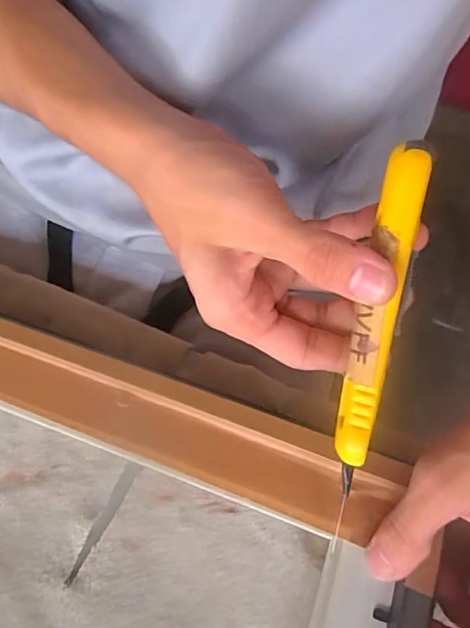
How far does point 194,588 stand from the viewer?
234 mm

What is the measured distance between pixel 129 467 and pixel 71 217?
0.16 metres

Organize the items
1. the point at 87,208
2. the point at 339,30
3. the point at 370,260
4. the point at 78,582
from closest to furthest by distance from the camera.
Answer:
1. the point at 370,260
2. the point at 339,30
3. the point at 78,582
4. the point at 87,208

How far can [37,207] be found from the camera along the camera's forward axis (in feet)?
1.06

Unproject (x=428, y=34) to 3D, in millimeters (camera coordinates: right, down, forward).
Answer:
(76, -110, 193)

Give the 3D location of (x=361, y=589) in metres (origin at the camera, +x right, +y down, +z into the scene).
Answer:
(0.055, 0.121, 0.215)

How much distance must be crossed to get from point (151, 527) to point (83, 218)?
0.18 meters

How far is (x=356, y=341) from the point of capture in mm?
191

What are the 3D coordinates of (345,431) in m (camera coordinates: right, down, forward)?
(0.043, 0.046, 0.193)

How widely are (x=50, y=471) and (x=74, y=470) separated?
13 mm

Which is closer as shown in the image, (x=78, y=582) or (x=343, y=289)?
(x=343, y=289)

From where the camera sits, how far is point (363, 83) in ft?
0.71

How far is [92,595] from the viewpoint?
0.23 m

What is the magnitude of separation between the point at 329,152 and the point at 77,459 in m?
0.21

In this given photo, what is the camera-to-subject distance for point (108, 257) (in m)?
0.33

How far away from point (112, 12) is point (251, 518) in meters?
0.27

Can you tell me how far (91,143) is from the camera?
0.710 feet

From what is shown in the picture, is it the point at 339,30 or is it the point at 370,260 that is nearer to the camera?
the point at 370,260

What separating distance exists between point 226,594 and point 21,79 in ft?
0.86

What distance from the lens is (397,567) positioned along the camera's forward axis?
0.20 m

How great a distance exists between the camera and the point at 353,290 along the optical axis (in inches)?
7.14

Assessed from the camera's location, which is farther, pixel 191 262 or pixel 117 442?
pixel 117 442

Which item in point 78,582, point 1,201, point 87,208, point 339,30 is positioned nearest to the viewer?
point 339,30
